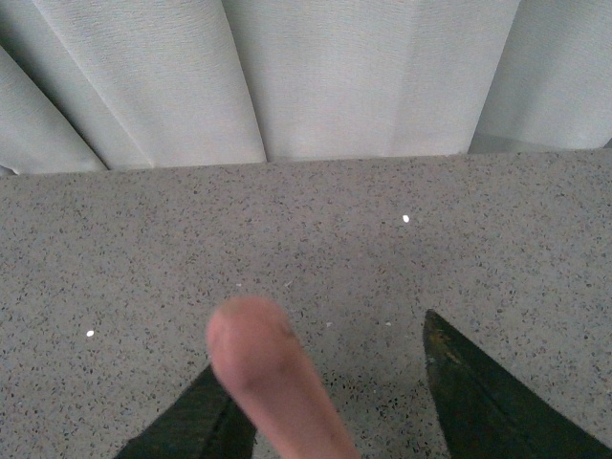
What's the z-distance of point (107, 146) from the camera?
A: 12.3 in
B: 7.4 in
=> A
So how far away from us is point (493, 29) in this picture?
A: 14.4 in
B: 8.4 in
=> B
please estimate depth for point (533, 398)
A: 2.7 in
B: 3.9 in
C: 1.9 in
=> A
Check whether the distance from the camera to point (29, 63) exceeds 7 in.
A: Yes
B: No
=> A
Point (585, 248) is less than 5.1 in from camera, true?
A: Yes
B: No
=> B
